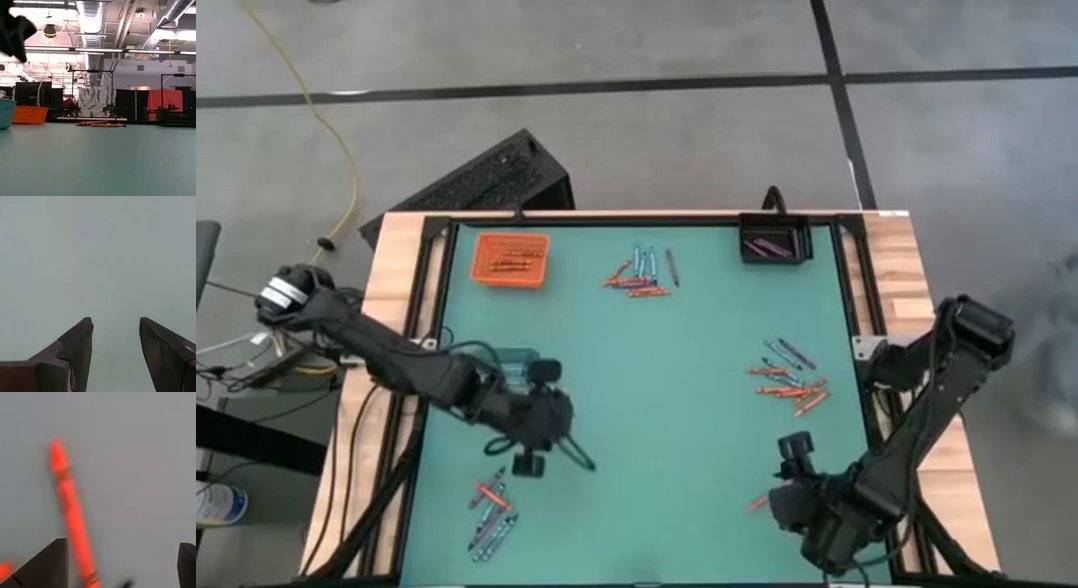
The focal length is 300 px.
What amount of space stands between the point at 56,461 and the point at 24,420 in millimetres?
26

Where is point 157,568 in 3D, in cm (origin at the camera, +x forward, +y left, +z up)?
(17.9, -3.6, -4.8)

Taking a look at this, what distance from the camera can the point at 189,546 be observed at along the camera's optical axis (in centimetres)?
10.2

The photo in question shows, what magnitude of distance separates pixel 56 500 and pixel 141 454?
5.7 cm

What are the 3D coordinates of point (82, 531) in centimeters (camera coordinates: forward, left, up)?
(16.2, 0.9, -2.3)

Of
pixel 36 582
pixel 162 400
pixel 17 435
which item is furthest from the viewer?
pixel 162 400

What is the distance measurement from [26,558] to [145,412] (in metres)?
0.11

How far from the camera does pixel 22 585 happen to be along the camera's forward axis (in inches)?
2.68

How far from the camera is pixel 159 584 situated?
7.06 inches

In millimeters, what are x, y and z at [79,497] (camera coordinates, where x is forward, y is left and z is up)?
(165, 10, -4)

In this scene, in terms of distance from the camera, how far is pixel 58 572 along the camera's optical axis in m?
0.08

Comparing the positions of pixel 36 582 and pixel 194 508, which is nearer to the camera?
pixel 36 582

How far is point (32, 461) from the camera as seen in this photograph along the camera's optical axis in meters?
0.16

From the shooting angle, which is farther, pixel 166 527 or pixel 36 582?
pixel 166 527

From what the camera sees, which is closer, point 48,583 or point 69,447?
point 48,583

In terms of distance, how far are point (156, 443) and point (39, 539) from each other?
0.288ft

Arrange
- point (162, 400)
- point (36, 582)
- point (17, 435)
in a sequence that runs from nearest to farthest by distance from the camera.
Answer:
point (36, 582) < point (17, 435) < point (162, 400)

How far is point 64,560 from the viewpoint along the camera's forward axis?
0.292ft

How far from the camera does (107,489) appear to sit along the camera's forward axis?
0.17 m

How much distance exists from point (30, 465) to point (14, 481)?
1.2cm

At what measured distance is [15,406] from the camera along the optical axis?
15.6 cm

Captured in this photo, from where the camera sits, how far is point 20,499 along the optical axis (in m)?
0.16

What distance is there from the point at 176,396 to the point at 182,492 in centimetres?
5.8
